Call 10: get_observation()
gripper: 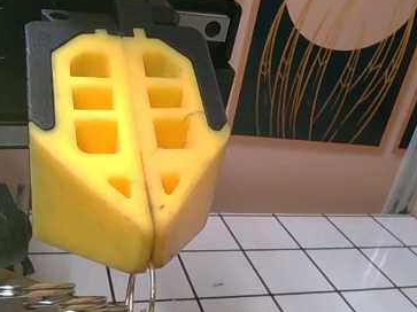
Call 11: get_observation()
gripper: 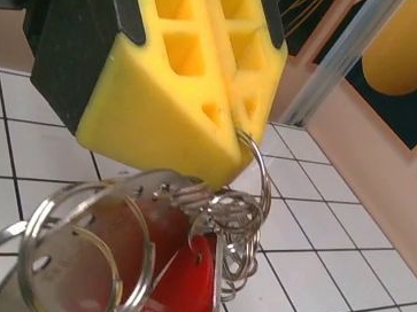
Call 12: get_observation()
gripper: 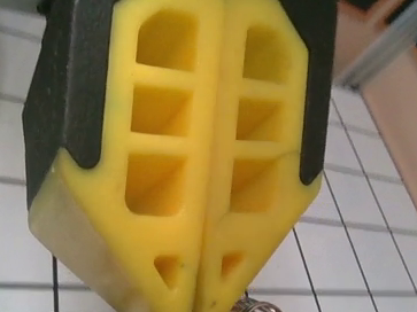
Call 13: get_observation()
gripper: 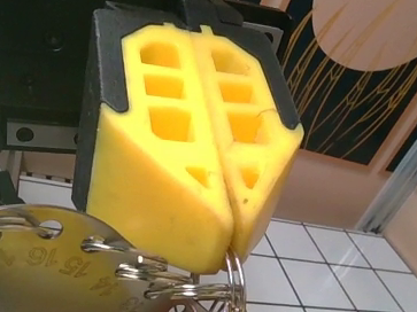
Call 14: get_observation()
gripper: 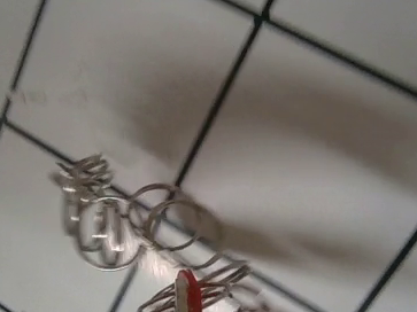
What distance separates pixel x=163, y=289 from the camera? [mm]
Close to 221 millimeters.
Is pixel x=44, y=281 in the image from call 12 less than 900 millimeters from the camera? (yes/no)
yes
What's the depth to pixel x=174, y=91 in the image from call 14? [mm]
It's about 210 millimeters away.
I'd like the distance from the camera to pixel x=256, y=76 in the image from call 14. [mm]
About 200 millimeters.
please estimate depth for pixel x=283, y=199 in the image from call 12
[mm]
The camera is 87 millimeters from pixel x=283, y=199 in the image from call 12.
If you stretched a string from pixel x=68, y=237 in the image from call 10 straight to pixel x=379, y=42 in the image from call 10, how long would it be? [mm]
About 797 millimeters.
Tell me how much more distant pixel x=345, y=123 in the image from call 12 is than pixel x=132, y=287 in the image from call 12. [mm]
Looks like 730 millimeters.
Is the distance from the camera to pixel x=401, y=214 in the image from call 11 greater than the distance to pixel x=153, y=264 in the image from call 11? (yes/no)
yes
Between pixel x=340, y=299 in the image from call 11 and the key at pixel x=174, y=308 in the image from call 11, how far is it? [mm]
About 541 millimeters, straight-line.
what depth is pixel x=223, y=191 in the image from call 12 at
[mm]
Depth: 81 millimeters.
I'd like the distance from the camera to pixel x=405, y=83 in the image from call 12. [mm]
About 882 millimeters.
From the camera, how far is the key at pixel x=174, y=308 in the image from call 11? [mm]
It's about 105 millimeters away.
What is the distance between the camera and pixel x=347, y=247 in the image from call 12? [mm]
Around 606 millimeters.
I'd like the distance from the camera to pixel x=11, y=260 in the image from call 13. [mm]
94 millimeters.
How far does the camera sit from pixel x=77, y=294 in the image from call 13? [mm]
It's about 99 millimeters away.
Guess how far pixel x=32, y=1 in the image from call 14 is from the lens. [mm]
222 millimeters.
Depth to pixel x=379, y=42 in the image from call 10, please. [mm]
That's 806 millimeters.
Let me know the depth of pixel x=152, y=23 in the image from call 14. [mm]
It's 209 millimeters away.
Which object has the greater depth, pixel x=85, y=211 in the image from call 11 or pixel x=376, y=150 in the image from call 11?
That would be pixel x=376, y=150 in the image from call 11.
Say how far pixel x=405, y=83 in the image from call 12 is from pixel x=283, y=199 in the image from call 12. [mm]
I'd say 880 millimeters.
